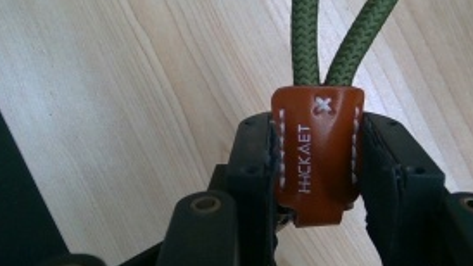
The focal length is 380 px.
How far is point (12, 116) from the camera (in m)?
0.205
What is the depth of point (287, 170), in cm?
9.2
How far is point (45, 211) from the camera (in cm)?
20.5
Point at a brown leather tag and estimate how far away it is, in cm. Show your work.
Position in the image: (315, 111)
Edge pixels: (317, 87), (317, 225)
Span in pixels = 225 - 87 = 138 px
Actual span: about 3.5 cm
Depth = focal length * actual span / span in pixels = 380 * 3.5 / 138 = 9.6 cm
